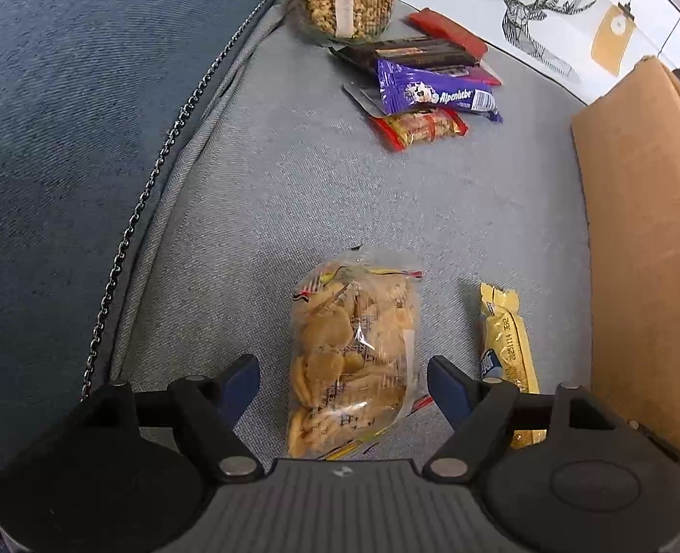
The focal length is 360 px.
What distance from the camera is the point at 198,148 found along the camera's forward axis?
0.588 ft

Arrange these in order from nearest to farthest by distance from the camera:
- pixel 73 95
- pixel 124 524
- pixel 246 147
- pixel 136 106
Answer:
pixel 124 524
pixel 73 95
pixel 136 106
pixel 246 147

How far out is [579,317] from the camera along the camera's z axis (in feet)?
0.73

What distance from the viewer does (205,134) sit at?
183mm

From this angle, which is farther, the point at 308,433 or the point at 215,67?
the point at 215,67

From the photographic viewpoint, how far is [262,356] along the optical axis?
16.4 centimetres

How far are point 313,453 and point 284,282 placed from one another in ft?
0.28

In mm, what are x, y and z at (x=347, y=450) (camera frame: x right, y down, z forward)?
(3, 67, 127)

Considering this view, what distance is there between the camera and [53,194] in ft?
0.24

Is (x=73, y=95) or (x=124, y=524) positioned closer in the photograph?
(x=124, y=524)

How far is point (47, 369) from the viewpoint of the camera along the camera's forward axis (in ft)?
0.27

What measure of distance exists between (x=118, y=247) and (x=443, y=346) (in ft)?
0.55

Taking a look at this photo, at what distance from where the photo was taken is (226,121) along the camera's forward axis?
0.19 m

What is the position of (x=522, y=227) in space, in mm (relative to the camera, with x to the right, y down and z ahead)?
(130, -35, 231)

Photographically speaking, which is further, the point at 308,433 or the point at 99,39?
the point at 308,433

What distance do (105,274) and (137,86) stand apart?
0.236 ft

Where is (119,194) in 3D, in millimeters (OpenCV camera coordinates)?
(-84, -31, 116)

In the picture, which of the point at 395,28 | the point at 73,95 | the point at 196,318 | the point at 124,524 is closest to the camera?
the point at 124,524

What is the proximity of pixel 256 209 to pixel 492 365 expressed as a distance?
5.97 inches

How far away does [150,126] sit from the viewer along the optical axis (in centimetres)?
12.3

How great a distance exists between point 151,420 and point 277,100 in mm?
201

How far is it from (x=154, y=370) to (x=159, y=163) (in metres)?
0.10

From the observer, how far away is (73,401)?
0.10 meters
